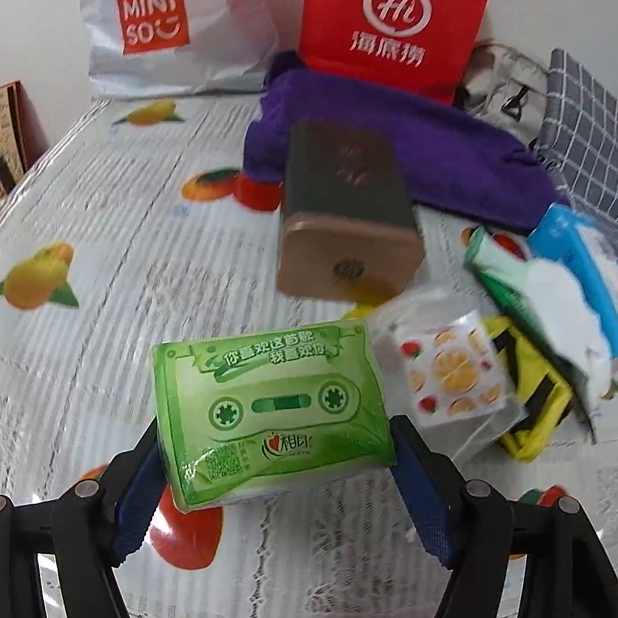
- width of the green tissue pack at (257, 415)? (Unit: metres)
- Around 0.046 metres
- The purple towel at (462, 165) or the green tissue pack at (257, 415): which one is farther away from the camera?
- The purple towel
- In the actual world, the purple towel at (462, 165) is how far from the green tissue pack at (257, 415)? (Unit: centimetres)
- Around 38.9 centimetres
